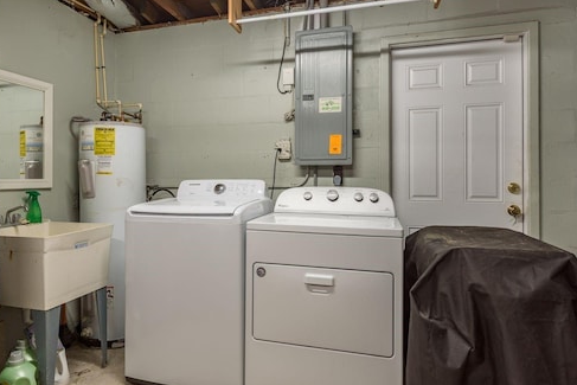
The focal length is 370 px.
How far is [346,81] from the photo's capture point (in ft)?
8.14

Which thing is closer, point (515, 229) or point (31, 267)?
point (31, 267)

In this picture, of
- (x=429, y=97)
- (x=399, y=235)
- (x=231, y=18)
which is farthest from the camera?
(x=429, y=97)

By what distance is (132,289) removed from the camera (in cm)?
197

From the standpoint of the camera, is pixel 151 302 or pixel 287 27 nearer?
pixel 151 302

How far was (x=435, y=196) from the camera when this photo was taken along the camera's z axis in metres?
2.59

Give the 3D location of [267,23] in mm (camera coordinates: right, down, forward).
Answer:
(-163, -1261, 2701)

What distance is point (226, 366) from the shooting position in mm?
1867

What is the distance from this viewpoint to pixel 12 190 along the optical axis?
6.91 ft

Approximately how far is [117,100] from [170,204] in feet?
4.65

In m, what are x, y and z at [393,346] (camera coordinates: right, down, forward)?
(0.46, 0.68, 1.73)

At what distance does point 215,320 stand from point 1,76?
72.5 inches

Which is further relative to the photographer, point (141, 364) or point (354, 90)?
point (354, 90)

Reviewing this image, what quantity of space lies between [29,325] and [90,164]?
1.02 metres

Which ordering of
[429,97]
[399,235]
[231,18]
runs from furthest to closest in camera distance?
[429,97], [231,18], [399,235]

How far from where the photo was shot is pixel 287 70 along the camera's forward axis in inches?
106

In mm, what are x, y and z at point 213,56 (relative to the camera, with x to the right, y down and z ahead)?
(-585, -1062, 2806)

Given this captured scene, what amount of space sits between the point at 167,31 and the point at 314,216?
1.95 meters

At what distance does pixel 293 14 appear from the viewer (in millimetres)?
2092

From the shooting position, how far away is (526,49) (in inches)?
95.1

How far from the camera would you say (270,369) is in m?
1.85

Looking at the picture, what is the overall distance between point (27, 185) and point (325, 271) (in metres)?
1.91

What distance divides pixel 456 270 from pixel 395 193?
1288mm
